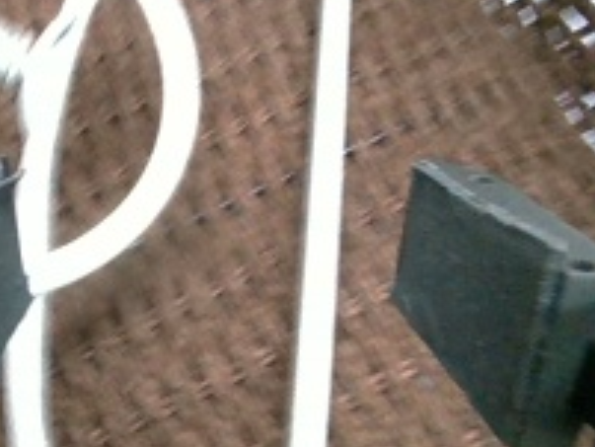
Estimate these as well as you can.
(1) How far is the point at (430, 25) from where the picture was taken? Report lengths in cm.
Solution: 26.7 cm
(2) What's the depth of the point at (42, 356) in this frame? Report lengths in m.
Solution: 0.191 m
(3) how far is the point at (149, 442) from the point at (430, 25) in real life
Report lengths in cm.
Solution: 18.8 cm
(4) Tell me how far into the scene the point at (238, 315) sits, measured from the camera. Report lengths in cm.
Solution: 20.9 cm
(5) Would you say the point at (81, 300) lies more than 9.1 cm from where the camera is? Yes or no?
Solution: yes
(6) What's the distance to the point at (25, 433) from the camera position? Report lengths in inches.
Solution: 7.0 in
